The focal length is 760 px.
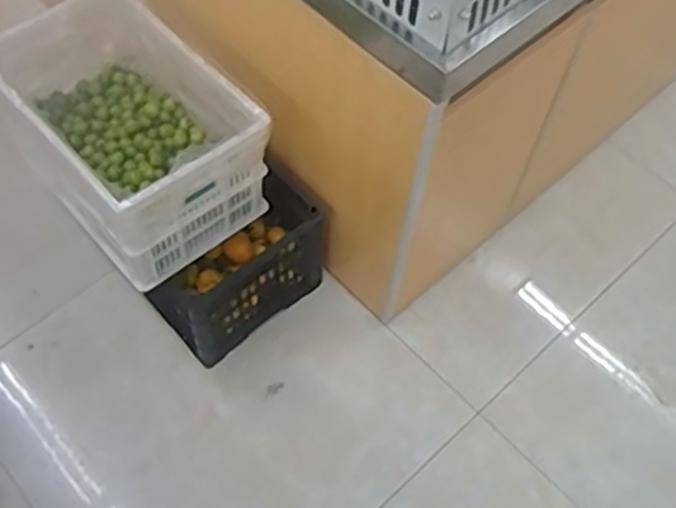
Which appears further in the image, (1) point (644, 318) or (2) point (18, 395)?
(1) point (644, 318)

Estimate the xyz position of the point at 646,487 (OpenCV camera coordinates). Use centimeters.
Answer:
(60.8, 46.2, 152.4)

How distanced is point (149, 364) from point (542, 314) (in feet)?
2.867

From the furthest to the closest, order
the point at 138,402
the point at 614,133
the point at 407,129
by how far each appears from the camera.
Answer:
the point at 614,133, the point at 138,402, the point at 407,129

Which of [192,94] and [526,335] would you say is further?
[526,335]

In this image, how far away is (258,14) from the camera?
4.539 ft

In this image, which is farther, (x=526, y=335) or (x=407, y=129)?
(x=526, y=335)

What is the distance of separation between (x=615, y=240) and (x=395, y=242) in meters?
0.648

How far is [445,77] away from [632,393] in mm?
923

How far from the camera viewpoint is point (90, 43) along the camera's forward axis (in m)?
1.473

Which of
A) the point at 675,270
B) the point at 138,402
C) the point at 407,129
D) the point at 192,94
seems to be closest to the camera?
the point at 407,129

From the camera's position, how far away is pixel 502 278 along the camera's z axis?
1.768 metres

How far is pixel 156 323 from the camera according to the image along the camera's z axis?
5.327 feet

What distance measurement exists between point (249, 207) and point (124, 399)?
1.678 feet

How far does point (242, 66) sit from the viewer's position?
1461mm

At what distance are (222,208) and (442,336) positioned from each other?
0.586m

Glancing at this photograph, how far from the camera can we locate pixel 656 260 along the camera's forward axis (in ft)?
5.804

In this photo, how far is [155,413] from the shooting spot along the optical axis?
1.569 m

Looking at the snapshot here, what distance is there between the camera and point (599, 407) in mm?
1607

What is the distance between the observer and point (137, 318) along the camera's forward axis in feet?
5.342

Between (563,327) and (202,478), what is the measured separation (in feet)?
2.777

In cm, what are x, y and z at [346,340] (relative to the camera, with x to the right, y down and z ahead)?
(1.9, 18.7, 163.4)

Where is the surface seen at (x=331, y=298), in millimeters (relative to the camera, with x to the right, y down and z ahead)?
(-15, 99, 1688)
